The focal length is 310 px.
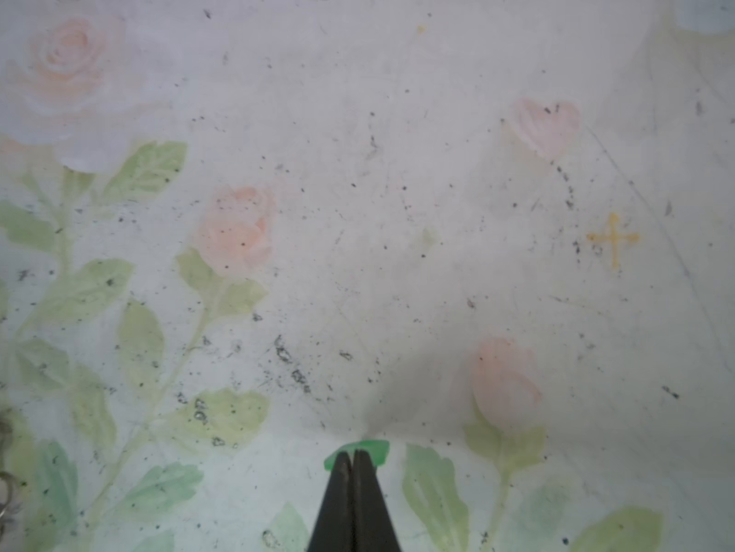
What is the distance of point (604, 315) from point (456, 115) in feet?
0.40

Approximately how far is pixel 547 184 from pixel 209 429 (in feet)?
0.68

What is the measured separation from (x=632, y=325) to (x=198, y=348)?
0.22 metres

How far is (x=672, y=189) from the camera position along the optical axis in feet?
0.55

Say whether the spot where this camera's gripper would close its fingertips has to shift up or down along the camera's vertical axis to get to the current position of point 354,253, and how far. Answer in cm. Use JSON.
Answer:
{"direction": "up", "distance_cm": 6.5}

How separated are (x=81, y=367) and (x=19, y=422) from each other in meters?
0.04

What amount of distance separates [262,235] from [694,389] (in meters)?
0.22

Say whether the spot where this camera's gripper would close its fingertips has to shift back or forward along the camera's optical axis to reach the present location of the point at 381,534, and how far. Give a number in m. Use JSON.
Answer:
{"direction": "back", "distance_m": 0.032}

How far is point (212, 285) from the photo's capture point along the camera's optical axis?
0.15 metres

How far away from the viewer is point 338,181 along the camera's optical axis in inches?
6.45

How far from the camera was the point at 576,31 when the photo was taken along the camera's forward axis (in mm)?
179

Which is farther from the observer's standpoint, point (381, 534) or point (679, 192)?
point (679, 192)

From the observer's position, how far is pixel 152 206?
160 mm

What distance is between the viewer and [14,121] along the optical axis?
6.51 inches

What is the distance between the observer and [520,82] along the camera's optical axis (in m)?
0.17

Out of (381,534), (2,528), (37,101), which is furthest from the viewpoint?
(37,101)

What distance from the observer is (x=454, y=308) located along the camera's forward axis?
0.16 meters

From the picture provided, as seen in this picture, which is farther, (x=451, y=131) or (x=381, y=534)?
(x=451, y=131)

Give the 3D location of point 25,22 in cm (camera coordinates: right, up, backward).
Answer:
(-19.8, 13.6, -17.4)

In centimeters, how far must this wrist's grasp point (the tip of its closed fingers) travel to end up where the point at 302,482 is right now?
6.9

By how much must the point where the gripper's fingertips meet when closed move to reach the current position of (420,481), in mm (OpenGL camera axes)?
(29, -37, -52)

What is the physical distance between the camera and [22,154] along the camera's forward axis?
163 mm

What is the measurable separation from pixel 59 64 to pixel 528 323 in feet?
0.94

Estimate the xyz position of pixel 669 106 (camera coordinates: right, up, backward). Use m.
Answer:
(0.158, 0.082, -0.174)

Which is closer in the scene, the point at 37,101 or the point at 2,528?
the point at 2,528

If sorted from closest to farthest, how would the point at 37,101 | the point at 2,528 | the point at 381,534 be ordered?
the point at 381,534 < the point at 2,528 < the point at 37,101

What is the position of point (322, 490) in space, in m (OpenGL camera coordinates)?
(-0.022, -0.096, -0.143)
